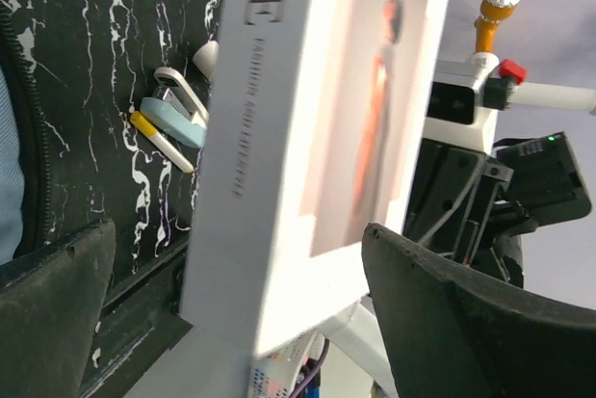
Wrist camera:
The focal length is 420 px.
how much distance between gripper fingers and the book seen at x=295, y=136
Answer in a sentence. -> The gap between the jaw tips and the book seen at x=295, y=136 is about 39 mm.
